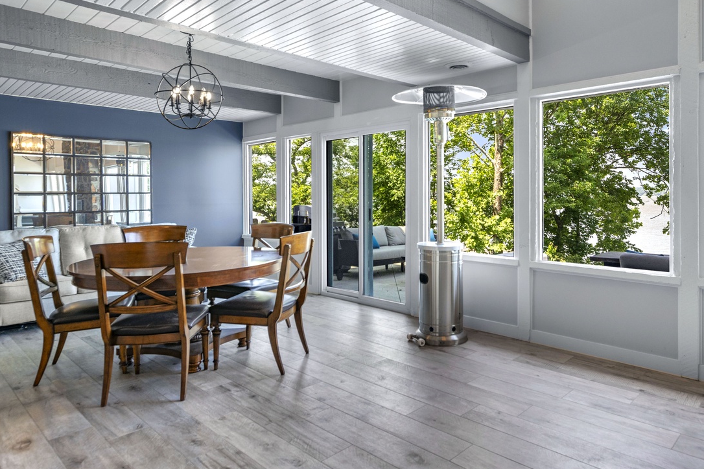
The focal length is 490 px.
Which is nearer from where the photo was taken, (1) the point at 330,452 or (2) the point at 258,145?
(1) the point at 330,452

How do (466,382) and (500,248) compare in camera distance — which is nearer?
(466,382)

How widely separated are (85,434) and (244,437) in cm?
83

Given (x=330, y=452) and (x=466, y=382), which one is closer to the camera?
(x=330, y=452)

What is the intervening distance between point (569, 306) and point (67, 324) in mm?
3542

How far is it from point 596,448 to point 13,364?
4016 mm

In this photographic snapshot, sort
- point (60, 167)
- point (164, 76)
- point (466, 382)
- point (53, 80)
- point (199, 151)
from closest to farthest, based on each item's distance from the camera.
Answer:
point (466, 382) → point (164, 76) → point (53, 80) → point (60, 167) → point (199, 151)

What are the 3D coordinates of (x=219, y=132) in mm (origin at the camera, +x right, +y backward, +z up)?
(-1928, -7391, 1531)

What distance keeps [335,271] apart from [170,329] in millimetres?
3178

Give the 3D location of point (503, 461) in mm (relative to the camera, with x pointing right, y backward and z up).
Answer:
(704, -2291, -1036)

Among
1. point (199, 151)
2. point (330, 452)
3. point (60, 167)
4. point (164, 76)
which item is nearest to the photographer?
point (330, 452)

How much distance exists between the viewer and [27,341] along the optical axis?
15.3ft

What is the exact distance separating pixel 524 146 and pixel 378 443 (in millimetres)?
2650

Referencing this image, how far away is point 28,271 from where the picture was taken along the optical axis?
3395 mm

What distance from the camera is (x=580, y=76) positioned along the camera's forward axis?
3.56 m

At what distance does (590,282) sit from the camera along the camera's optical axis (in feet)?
12.0

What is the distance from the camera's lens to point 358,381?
10.9 feet

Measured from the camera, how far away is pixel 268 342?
14.1ft

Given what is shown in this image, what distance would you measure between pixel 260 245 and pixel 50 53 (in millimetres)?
2451

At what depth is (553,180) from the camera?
3.92 meters

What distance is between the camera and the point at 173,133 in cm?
699

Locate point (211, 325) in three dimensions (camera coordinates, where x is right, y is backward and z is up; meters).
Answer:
(-1.00, -3.74, -0.64)

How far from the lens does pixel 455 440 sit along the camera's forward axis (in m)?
2.50
